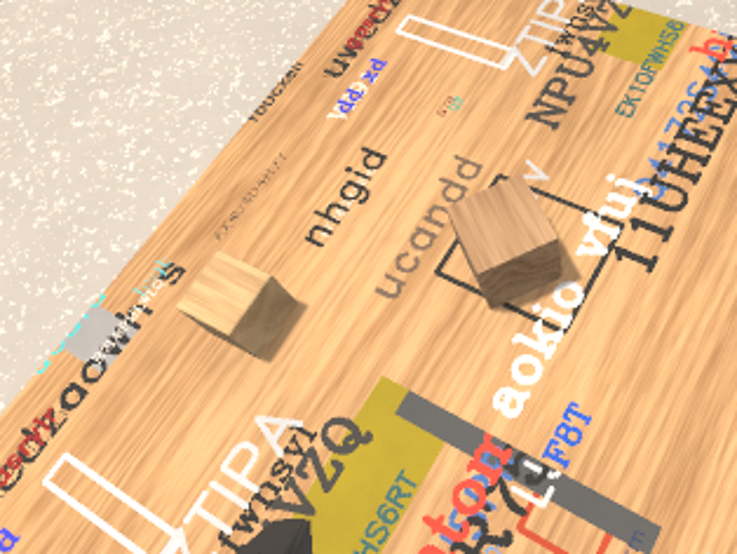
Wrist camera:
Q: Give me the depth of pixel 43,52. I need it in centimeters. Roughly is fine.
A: around 58 cm
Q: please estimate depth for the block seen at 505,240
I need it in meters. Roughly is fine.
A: around 0.34 m
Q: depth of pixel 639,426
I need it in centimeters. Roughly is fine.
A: around 32 cm
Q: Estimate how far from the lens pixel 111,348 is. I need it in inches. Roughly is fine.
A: around 17 in
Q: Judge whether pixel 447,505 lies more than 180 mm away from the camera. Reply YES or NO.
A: YES
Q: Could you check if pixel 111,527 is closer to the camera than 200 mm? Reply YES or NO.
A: NO
